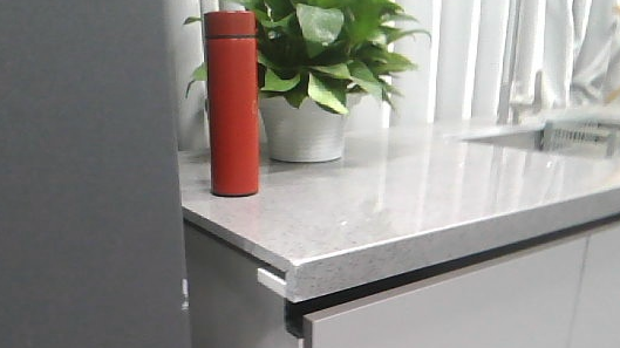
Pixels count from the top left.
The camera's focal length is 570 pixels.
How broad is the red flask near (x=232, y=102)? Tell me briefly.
About 7 cm.
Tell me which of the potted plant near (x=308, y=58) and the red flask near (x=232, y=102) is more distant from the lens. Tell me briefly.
The potted plant is further away.
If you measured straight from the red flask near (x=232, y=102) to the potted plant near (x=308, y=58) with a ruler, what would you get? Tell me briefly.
About 20 cm, straight-line.
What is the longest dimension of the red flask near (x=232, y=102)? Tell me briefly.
Around 26 cm, longest side.
